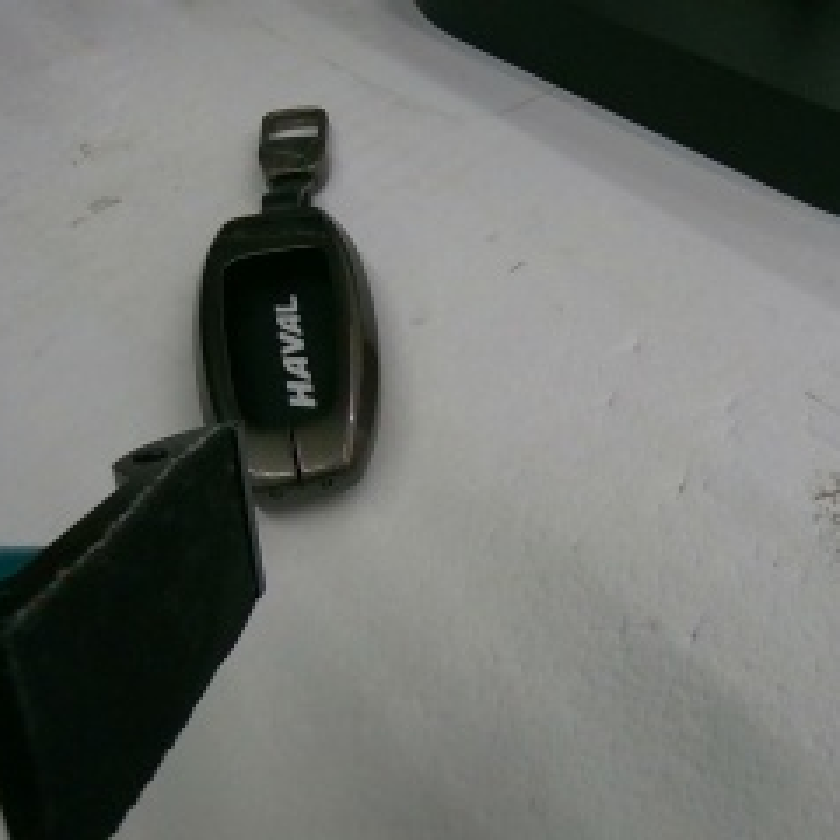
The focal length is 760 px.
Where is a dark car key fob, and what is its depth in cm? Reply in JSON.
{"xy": [292, 362], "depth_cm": 17.5}
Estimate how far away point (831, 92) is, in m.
0.269
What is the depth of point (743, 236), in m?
0.219
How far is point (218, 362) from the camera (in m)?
0.169
